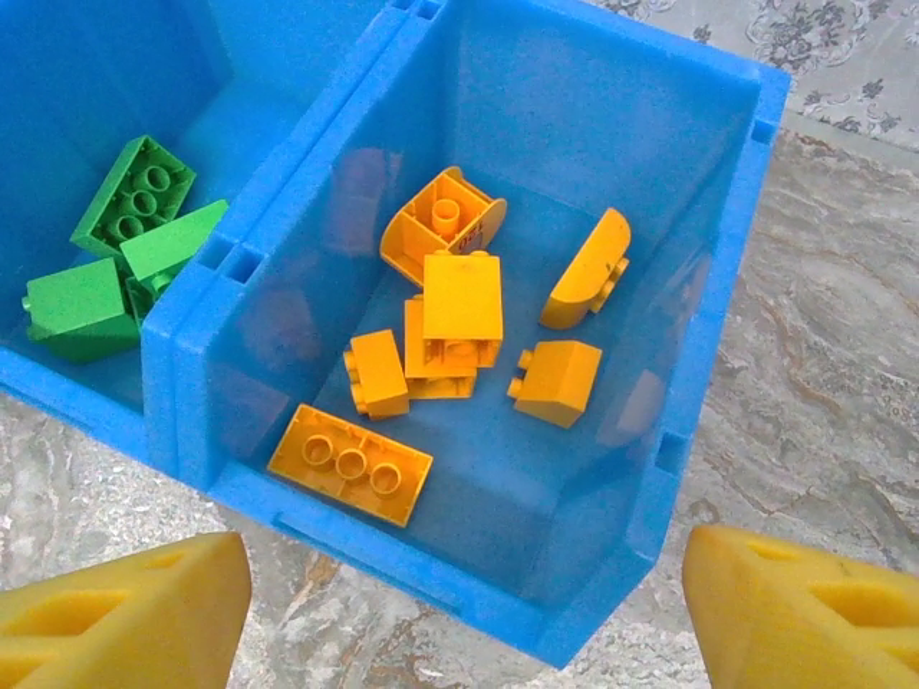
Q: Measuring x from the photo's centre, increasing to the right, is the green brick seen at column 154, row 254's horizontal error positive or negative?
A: Negative.
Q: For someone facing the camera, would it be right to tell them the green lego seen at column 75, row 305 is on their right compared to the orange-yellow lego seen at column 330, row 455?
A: Yes.
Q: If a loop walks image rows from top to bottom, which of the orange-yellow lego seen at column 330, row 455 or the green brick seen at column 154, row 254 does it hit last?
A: The orange-yellow lego.
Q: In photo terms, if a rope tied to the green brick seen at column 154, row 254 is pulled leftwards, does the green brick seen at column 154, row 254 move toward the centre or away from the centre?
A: Away from the centre.
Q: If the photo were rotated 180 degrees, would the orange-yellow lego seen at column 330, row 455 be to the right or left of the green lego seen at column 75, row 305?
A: Left.
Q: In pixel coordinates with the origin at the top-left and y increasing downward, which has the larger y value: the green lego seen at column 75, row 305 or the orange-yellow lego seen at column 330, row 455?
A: The orange-yellow lego.
